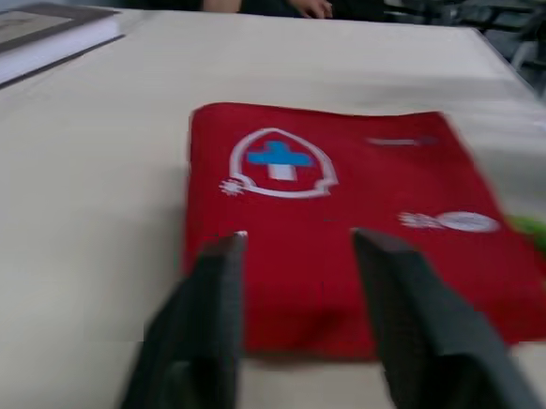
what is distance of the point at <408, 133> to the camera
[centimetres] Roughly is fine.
23
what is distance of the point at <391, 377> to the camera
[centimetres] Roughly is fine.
7
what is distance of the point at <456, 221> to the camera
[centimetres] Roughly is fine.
17
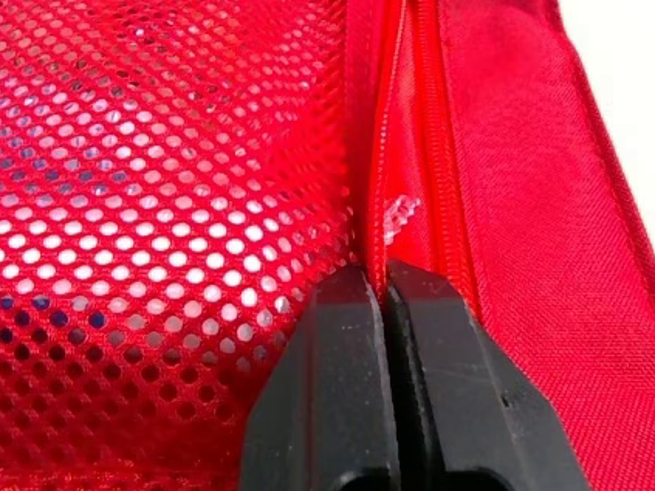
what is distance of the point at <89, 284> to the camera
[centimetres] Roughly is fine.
9
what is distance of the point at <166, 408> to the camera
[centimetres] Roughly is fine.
8
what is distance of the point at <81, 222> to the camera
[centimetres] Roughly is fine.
10
